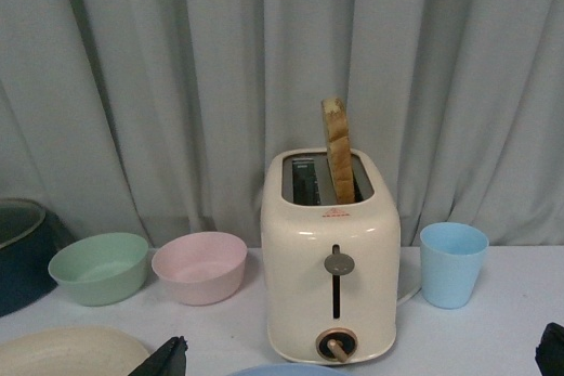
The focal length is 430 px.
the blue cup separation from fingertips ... 0.408 meters
